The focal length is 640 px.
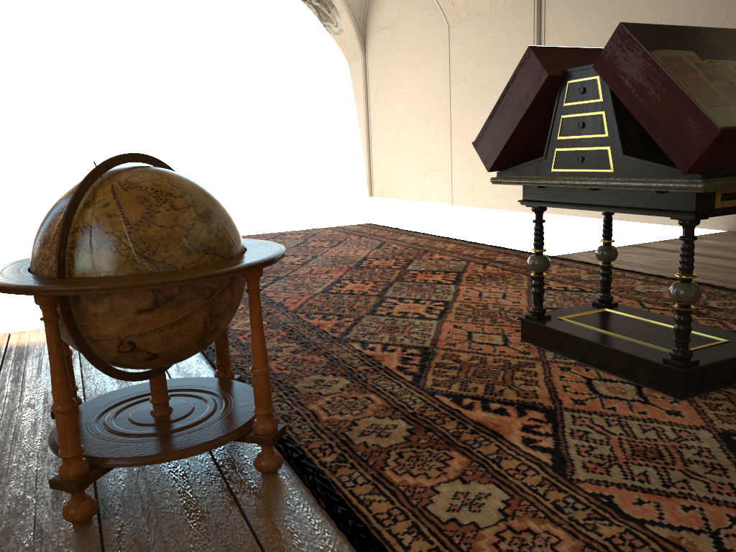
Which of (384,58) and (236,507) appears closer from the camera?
(236,507)

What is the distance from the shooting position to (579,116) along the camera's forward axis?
11.9 ft

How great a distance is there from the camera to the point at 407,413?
3.39 metres

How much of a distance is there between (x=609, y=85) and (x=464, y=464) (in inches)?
80.8

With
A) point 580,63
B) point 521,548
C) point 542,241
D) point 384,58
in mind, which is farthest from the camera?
point 384,58

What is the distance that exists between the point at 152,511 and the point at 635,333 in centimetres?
299

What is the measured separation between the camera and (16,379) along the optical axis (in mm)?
4328

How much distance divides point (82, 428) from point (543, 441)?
2122 mm

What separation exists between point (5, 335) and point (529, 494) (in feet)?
15.7

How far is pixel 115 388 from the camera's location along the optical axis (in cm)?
406

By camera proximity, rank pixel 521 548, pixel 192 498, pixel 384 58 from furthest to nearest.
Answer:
1. pixel 384 58
2. pixel 192 498
3. pixel 521 548

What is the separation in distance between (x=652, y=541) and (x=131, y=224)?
7.32 feet

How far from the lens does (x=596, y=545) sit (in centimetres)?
221

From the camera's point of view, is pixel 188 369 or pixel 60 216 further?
pixel 188 369

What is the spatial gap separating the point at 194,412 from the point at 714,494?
2249mm

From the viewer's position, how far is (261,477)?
284cm

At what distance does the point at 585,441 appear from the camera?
299 centimetres

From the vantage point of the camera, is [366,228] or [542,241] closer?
[542,241]

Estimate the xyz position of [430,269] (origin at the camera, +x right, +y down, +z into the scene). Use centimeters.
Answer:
(73, -23, 743)

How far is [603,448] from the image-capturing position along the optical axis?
2.91 metres

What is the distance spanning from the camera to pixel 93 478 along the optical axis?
2.53m

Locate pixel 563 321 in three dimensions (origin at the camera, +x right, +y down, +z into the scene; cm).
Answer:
(134, 23, 436)

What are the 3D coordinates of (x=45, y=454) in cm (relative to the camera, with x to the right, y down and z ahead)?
(-161, 83, 318)
